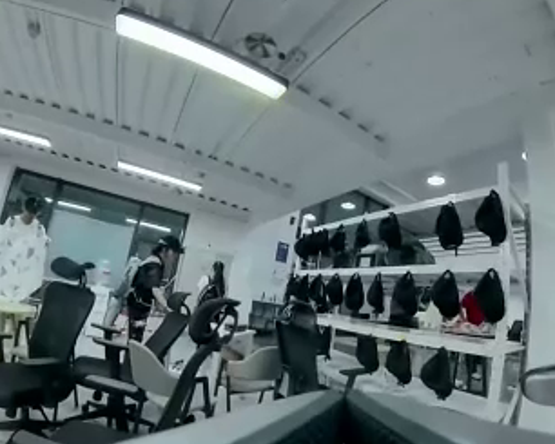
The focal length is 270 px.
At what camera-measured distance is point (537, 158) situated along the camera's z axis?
134.2 cm

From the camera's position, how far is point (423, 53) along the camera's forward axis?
64.07 inches

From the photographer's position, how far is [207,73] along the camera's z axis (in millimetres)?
2352

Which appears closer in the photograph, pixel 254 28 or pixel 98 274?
pixel 254 28

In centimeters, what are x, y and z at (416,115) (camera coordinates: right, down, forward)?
(121.5, -101.4, 223.2)

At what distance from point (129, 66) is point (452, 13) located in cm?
260.2

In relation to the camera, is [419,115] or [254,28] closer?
[254,28]

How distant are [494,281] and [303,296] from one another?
1657mm

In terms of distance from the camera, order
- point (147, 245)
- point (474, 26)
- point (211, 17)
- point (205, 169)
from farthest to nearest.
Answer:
point (147, 245), point (205, 169), point (211, 17), point (474, 26)

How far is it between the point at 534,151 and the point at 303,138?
2247mm

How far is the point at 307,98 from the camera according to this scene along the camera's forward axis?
7.662 feet

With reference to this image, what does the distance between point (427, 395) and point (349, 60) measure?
93.96 inches

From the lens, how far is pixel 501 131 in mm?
1710

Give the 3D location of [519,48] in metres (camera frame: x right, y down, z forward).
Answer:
(1.516, -1.250, 1.249)

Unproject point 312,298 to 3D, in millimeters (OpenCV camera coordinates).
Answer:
(296, 661, 2300)

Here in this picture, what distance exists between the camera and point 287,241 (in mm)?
5361

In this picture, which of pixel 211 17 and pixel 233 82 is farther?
pixel 233 82

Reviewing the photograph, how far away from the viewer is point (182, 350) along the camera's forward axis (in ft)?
12.55

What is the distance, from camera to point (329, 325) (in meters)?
2.02

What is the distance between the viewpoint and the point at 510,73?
57.25 inches

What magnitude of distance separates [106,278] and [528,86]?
584.0 cm

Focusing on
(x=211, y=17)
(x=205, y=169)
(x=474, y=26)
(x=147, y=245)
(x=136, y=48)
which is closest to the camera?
(x=474, y=26)

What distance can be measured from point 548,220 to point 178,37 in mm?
2560
